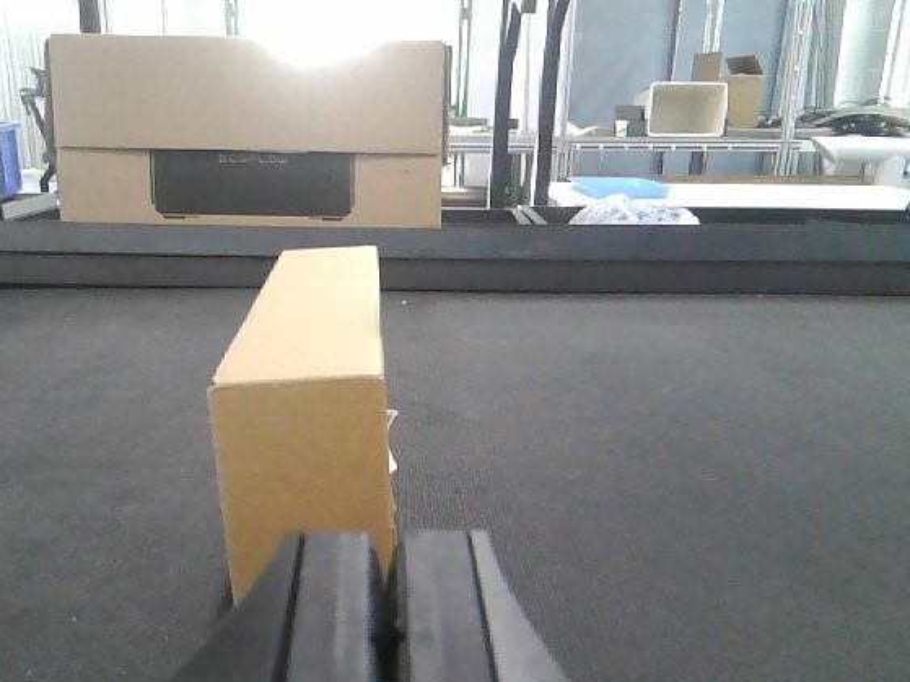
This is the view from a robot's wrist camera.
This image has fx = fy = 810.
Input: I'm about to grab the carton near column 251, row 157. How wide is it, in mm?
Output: approximately 212 mm
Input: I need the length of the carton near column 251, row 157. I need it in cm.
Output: approximately 46.2 cm
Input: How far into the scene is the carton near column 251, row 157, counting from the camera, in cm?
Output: approximately 97.5 cm
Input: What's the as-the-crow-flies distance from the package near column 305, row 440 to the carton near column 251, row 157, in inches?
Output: approximately 29.5 in
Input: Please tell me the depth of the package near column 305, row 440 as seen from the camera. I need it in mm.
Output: approximately 286 mm
